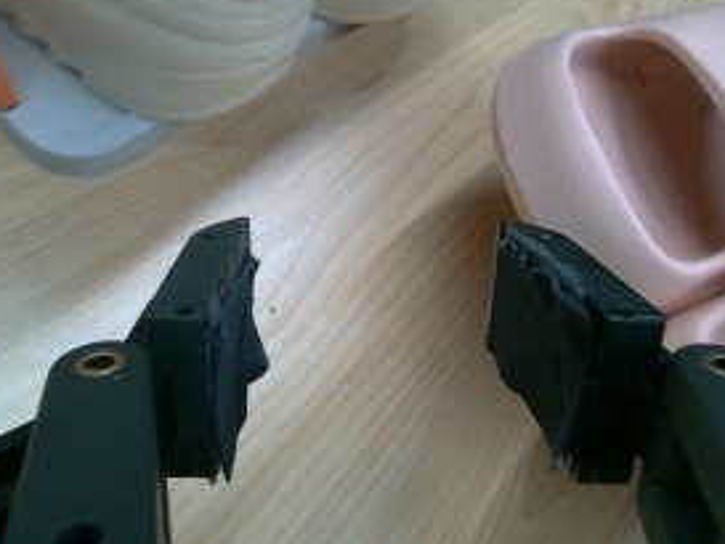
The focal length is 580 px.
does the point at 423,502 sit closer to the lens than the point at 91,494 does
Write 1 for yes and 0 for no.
0
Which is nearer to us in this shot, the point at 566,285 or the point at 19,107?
the point at 566,285
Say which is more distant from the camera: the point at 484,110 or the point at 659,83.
the point at 484,110
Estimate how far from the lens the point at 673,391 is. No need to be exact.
7 centimeters
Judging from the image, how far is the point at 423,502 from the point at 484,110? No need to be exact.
19 centimeters
